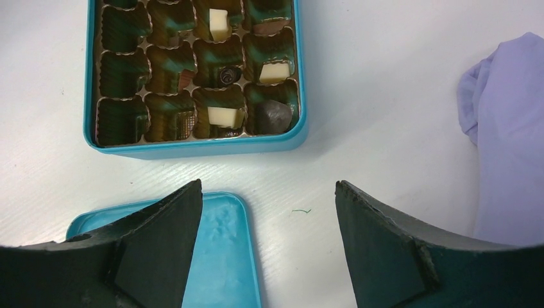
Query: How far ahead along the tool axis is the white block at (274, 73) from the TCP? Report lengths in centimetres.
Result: about 12.2 cm
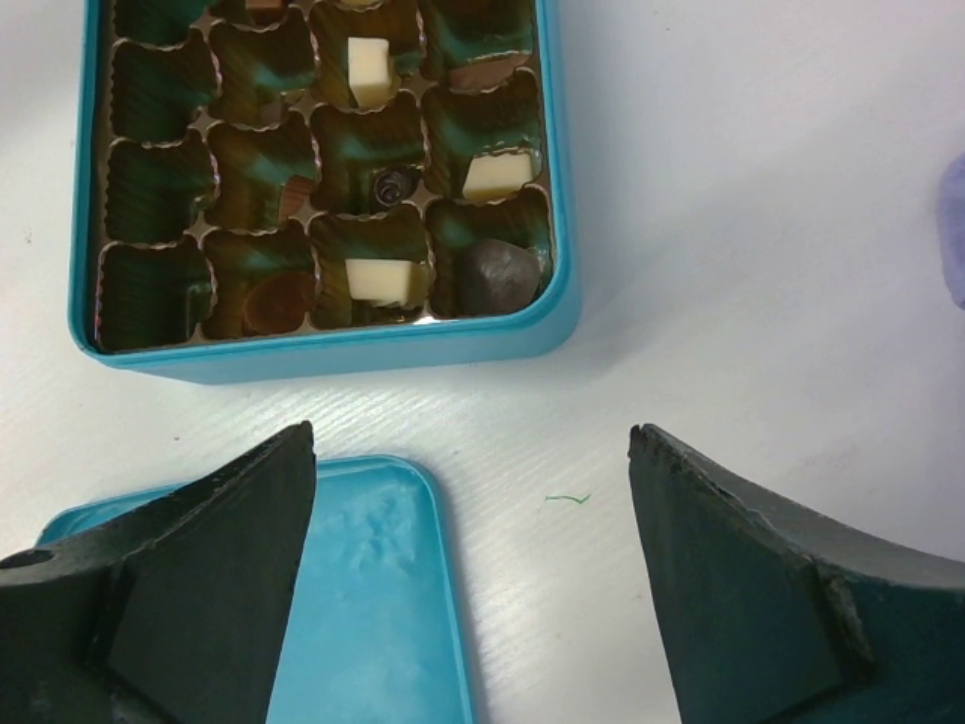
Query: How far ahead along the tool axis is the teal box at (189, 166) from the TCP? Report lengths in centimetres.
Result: about 14.6 cm
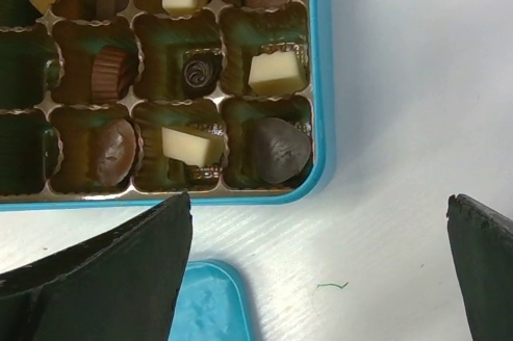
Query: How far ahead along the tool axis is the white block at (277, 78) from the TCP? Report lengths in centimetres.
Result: about 8.8 cm
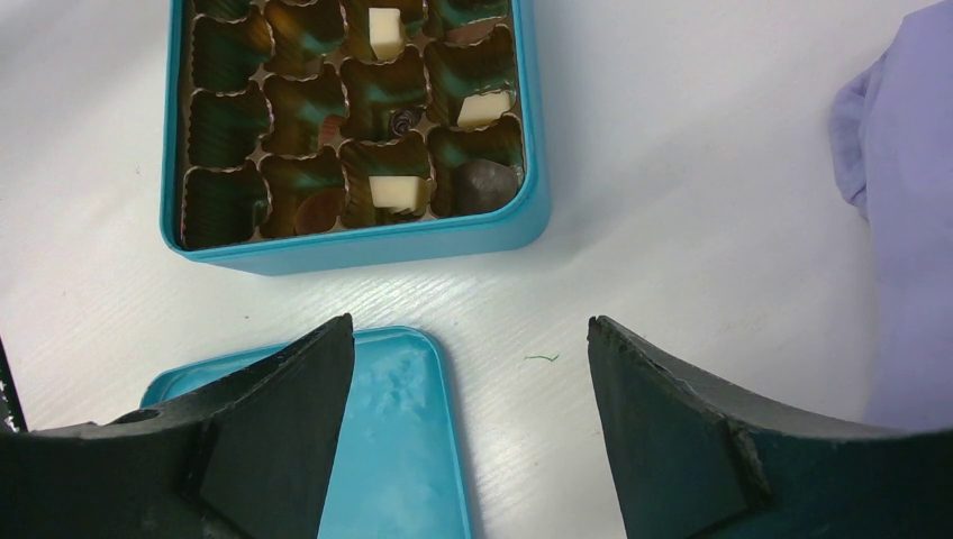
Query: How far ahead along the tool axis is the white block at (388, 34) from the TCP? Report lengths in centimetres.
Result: about 16.5 cm
